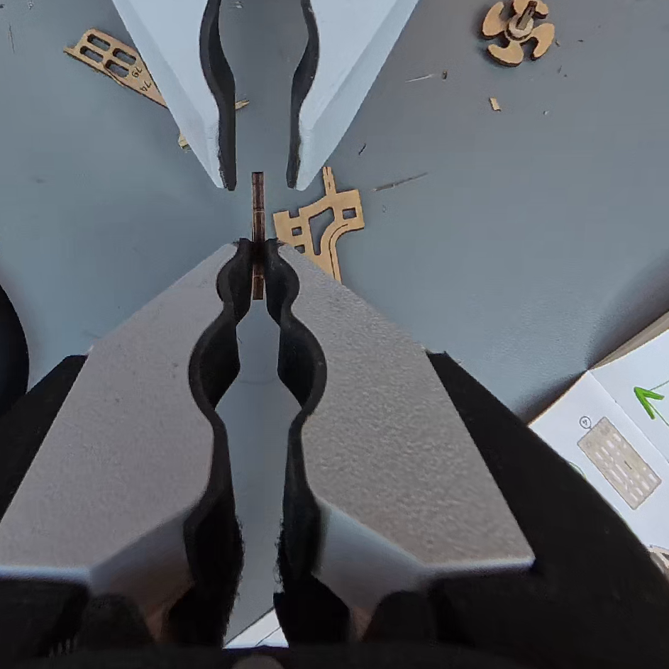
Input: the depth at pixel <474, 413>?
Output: Somewhere near 0.089m.
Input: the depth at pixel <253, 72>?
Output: Somewhere near 0.189m.
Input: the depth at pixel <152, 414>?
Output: Somewhere near 0.082m.
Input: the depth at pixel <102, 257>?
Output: Somewhere near 0.190m.
